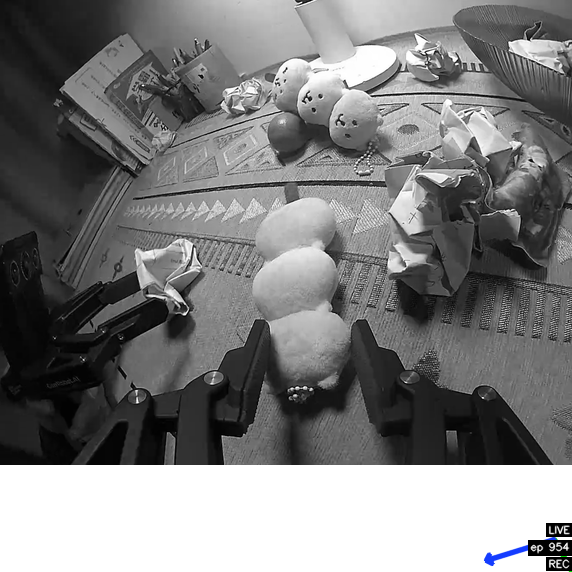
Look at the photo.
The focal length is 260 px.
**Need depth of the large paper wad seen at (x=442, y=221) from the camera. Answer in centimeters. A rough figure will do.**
10 cm

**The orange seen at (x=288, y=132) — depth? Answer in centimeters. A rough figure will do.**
23 cm

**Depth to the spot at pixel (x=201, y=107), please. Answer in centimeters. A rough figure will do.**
53 cm

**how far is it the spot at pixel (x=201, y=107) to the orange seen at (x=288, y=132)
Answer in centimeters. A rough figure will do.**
41 cm

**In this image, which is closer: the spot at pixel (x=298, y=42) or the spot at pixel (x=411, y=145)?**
The spot at pixel (x=411, y=145)

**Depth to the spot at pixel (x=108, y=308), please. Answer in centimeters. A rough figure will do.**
31 cm

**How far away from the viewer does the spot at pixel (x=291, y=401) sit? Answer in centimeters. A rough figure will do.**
13 cm

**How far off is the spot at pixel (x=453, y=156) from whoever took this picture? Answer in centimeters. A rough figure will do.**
12 cm

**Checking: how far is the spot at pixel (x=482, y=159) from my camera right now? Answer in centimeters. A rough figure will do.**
11 cm

